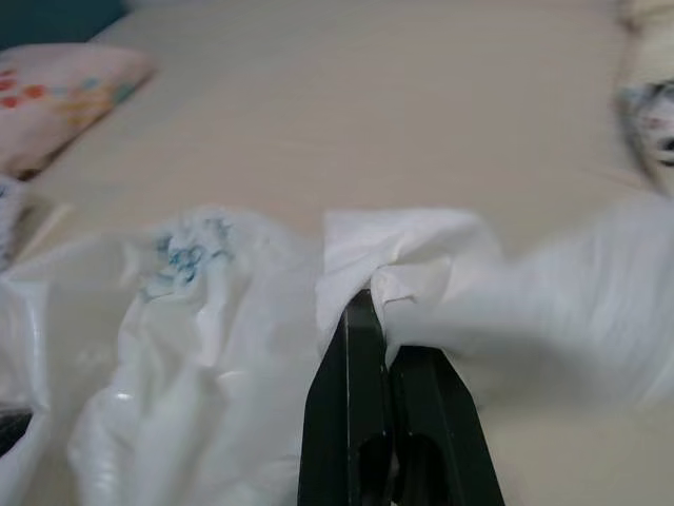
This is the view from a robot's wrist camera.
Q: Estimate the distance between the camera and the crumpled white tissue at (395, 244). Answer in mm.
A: 113 mm
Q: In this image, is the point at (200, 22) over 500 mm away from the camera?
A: yes
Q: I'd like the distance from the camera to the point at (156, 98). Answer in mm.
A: 810 mm
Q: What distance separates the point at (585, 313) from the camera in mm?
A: 84 mm
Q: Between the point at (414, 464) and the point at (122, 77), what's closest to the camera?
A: the point at (414, 464)
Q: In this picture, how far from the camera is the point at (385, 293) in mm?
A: 93 mm
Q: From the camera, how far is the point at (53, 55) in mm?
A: 860 mm
